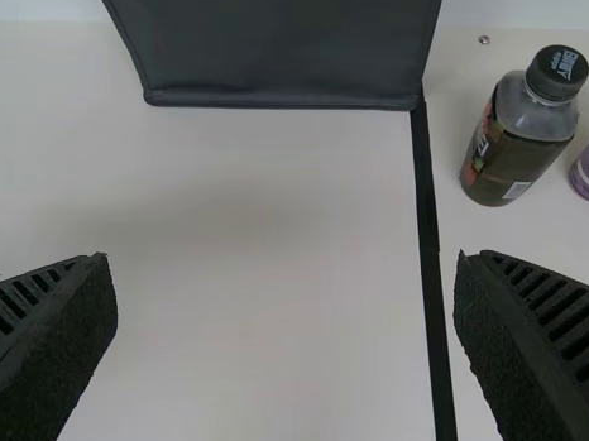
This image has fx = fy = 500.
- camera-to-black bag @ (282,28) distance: 46.1 centimeters
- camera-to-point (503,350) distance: 8.5 centimeters
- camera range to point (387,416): 40.2 centimeters
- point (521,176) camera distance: 42.6 centimeters
